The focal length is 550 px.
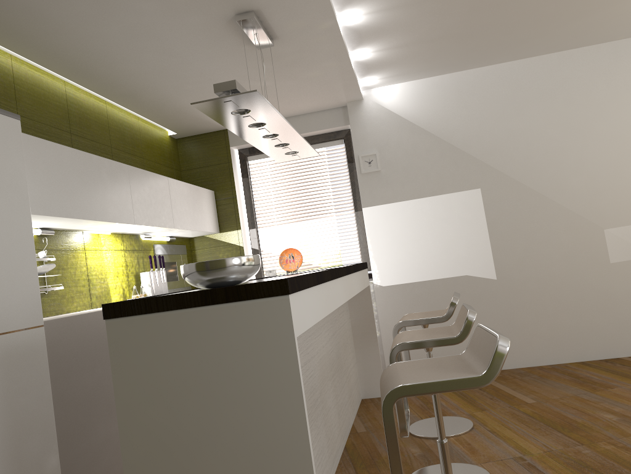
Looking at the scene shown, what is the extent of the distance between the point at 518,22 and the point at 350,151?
1.96 m

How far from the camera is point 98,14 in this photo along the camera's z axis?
2.95 meters

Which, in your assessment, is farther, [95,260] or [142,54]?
[95,260]

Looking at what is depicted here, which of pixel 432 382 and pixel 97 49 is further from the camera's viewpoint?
pixel 97 49

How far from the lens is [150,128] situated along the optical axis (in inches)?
201

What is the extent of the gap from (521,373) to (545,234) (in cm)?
124

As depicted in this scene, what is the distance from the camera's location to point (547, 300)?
16.0 feet

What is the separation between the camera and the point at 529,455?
2922 millimetres

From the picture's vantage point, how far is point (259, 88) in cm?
449

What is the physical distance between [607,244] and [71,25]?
4.47m

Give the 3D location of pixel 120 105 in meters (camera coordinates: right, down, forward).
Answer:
(-1.57, -1.06, 4.41)

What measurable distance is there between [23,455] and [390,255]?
3.49 meters

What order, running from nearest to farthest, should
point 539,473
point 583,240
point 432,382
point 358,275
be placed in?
point 432,382 → point 539,473 → point 358,275 → point 583,240

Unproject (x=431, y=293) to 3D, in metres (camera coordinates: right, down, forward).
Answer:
(1.07, 0.52, 5.05)

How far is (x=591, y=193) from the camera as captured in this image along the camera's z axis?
15.9 ft

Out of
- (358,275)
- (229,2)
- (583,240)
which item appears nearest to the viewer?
(229,2)

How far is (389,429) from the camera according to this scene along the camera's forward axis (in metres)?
1.76

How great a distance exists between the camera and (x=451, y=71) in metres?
5.02

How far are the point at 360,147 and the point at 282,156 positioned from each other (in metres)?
1.42

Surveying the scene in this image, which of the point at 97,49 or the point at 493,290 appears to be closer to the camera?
the point at 97,49

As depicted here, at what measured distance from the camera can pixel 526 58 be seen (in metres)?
4.96

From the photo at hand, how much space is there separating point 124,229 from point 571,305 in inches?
151

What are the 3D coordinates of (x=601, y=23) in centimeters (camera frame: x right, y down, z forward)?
(229, -170, 438)
